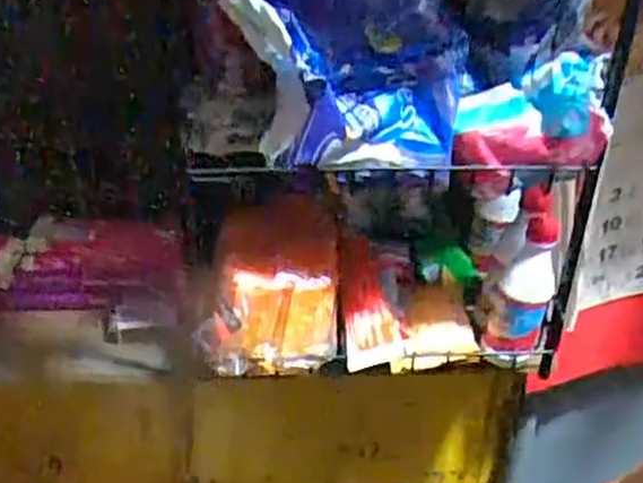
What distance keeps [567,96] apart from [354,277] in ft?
0.939

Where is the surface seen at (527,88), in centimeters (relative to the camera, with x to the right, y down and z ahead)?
(14.3, -10.5, 59.8)

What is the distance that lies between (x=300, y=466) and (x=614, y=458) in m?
0.386

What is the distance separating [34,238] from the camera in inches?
30.40

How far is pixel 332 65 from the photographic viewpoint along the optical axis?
0.581 metres

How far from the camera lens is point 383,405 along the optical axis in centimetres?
97.5

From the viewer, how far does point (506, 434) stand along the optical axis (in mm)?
988

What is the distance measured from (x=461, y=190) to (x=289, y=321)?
167mm

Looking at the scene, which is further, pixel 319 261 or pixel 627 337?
pixel 627 337

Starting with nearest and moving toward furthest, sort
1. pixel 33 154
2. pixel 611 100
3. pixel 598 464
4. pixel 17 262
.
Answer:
pixel 611 100
pixel 33 154
pixel 17 262
pixel 598 464

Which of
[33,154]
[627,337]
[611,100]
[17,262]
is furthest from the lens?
[627,337]

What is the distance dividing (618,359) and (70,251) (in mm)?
591

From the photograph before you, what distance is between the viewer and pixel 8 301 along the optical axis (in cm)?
79.4

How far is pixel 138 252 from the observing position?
0.793m

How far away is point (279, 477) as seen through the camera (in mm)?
1046

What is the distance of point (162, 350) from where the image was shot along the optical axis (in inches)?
30.52

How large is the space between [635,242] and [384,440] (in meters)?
0.377

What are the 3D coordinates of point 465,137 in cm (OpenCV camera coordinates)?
(9.8, -7.0, 58.4)

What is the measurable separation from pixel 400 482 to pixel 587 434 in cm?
23.9

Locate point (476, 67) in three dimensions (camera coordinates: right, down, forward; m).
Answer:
(0.111, -0.123, 0.615)

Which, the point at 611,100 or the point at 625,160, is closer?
the point at 611,100

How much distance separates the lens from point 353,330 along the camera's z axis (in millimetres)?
684

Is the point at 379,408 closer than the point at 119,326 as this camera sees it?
No
